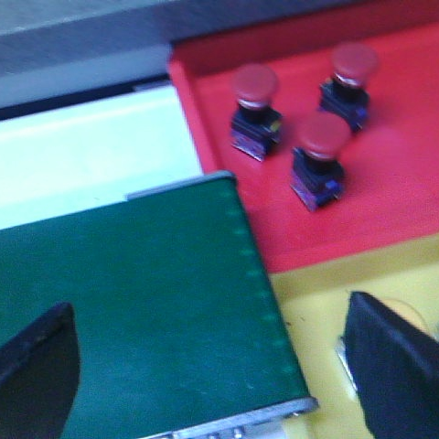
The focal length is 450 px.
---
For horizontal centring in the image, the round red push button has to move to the left.
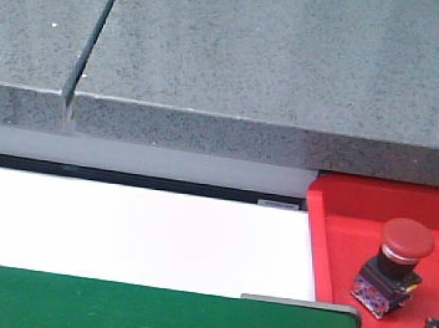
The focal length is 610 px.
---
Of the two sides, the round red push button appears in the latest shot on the right.
